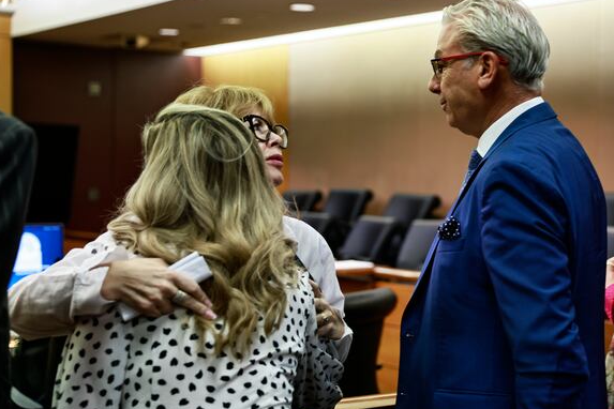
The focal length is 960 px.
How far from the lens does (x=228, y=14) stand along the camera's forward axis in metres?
11.2

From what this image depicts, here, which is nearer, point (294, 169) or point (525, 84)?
point (525, 84)

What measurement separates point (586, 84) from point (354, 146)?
3.66m

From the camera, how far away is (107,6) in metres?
11.5

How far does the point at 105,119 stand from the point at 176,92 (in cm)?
134

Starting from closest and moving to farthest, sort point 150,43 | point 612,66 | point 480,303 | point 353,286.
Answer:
point 480,303 → point 353,286 → point 612,66 → point 150,43

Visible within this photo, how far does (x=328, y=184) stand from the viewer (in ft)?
43.1

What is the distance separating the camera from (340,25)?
11863mm

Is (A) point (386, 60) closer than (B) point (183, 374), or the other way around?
(B) point (183, 374)

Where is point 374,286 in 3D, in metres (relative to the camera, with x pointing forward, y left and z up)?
(5.74, -0.40, -0.49)

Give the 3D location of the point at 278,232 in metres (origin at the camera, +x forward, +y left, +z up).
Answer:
(1.64, 0.05, -0.05)

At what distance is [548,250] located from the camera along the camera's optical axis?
173 centimetres

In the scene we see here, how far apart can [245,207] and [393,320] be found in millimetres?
3898

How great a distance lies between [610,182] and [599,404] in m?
8.12

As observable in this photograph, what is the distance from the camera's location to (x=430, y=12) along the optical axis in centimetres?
1077

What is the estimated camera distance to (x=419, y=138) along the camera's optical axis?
467 inches

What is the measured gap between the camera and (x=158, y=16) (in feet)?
37.5

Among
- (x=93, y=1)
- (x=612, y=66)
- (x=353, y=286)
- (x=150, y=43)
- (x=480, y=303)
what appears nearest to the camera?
(x=480, y=303)

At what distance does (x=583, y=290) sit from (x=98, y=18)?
1069 cm

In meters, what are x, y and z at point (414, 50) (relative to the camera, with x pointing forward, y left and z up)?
(11.90, -1.32, 1.90)

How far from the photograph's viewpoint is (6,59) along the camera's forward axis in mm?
11264

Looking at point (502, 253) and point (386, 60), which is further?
point (386, 60)

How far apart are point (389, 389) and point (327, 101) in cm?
812
